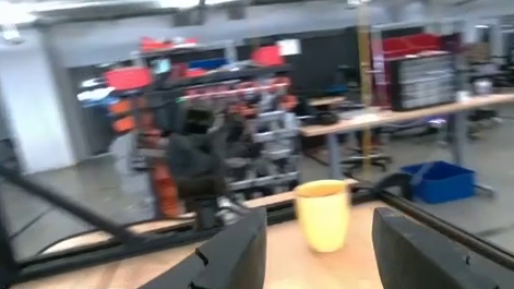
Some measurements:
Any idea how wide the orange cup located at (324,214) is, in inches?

I'd say 3.3 inches.

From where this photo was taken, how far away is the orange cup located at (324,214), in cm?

Somewhere near 55.2 centimeters.

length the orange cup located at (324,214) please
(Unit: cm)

Around 12.1 centimeters long.

